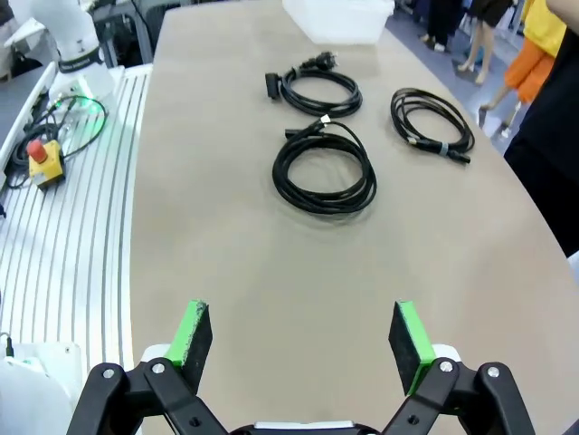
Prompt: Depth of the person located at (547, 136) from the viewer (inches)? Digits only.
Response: 20.7

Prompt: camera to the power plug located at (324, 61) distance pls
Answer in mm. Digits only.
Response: 560

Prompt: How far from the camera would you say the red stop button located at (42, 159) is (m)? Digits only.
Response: 0.535

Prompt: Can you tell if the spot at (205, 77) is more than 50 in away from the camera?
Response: no

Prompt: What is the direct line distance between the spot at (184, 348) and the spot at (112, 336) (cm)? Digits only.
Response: 42.1

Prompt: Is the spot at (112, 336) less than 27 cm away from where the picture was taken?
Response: no

